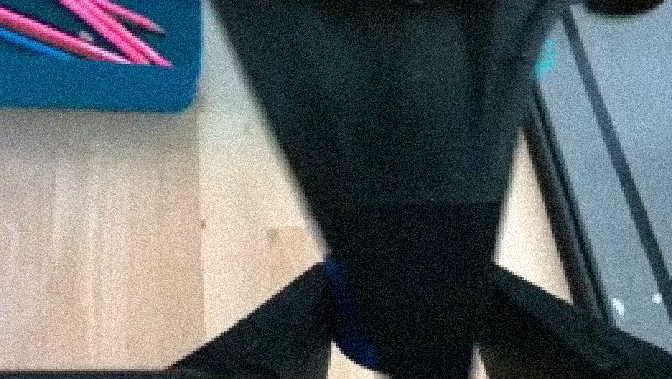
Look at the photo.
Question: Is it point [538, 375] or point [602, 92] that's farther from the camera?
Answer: point [602, 92]

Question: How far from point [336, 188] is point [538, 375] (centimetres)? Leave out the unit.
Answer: 4.6

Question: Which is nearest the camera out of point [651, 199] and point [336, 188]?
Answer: point [336, 188]

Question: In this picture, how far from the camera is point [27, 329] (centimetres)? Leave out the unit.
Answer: 27.6

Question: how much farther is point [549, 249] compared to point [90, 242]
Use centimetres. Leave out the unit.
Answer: 8.5

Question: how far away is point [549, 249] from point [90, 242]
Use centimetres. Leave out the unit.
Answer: 36.4

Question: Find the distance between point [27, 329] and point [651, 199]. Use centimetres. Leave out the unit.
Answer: 190.8

